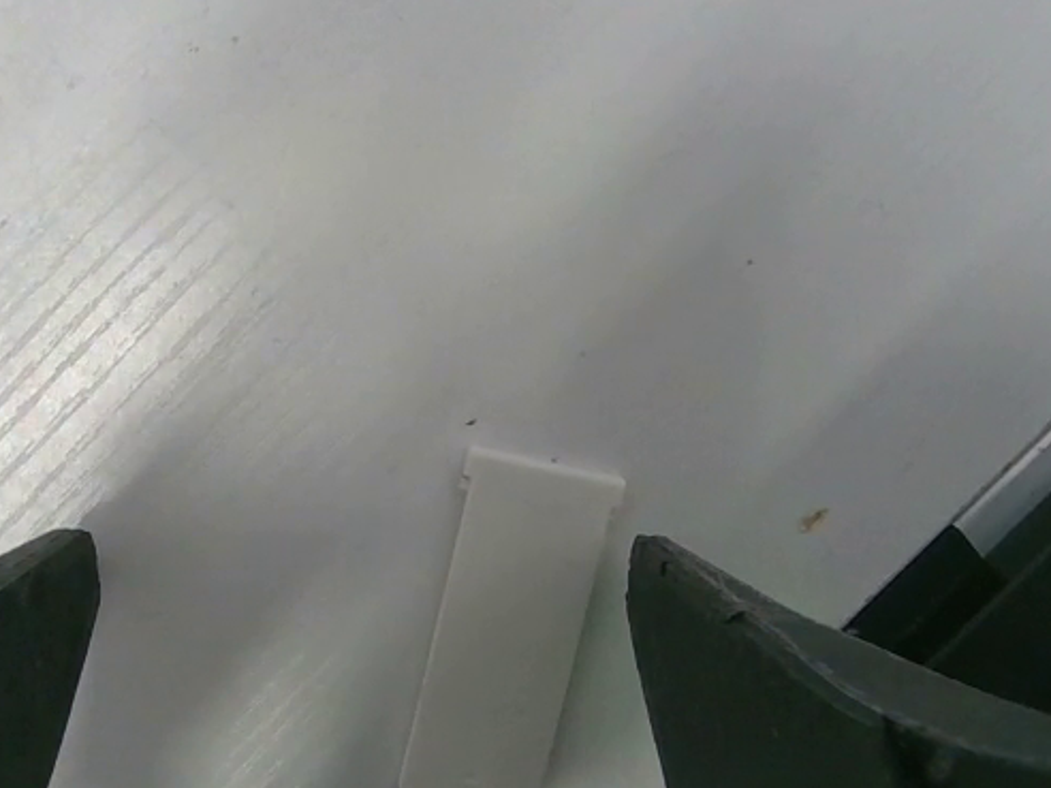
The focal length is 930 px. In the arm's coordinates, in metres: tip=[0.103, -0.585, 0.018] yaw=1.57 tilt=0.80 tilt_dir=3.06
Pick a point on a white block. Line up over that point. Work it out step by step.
White block: pixel (539, 502)
Going straight down, the gripper lands at: (359, 544)
Offset right in the image ≈ 0.029 m
Offset up in the image ≈ 0.007 m
Image right, in the arm's axes = (cos(yaw), sin(yaw)) = (cos(1.57), sin(1.57)) = (0.001, 1.000)
Image up, in the arm's axes = (-sin(yaw), cos(yaw)) = (-1.000, 0.001)
Move = offset right · image right + offset up · image up = 0.029 · (0.001, 1.000) + 0.007 · (-1.000, 0.001) = (-0.007, 0.029) m
Goal = tip + move = (0.103, -0.585) + (-0.007, 0.029) = (0.096, -0.556) m
Length of the move = √((-0.007)² + 0.029²) = 0.030 m
Lined up already (within 0.02 m)? 0.030 ≥ 0.02, so no
